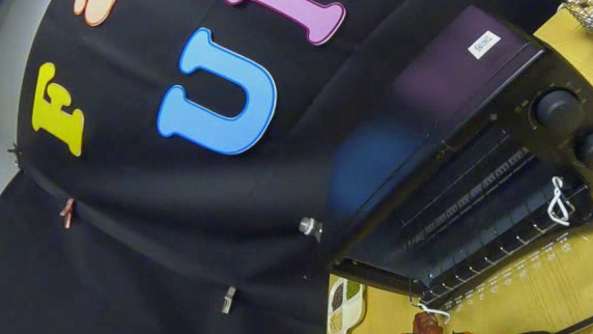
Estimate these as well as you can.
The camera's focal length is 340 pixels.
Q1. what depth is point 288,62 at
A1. 75cm

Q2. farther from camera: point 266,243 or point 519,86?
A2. Point 266,243

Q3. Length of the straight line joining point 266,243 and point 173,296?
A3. 39cm

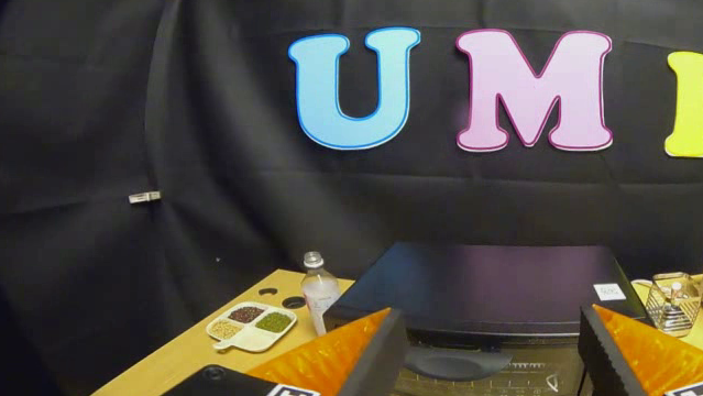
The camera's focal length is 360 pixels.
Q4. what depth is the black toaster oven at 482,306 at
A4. 32cm

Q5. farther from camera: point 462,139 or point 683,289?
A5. Point 462,139

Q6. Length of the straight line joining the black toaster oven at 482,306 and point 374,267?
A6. 16cm

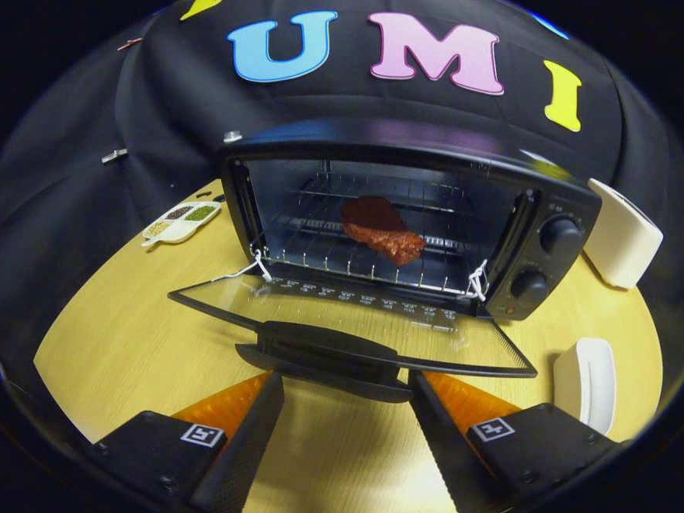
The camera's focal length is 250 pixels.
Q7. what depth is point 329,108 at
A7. 57cm

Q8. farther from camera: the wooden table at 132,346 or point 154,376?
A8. The wooden table at 132,346

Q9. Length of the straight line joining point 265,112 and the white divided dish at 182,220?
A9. 42cm

